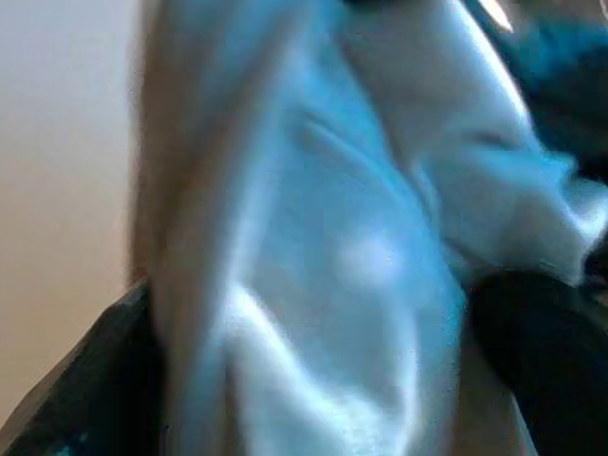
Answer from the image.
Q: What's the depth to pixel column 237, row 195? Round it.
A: 0.07 m
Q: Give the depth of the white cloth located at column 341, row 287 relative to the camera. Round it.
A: 0.07 m
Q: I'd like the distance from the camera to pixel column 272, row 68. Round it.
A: 0.07 m
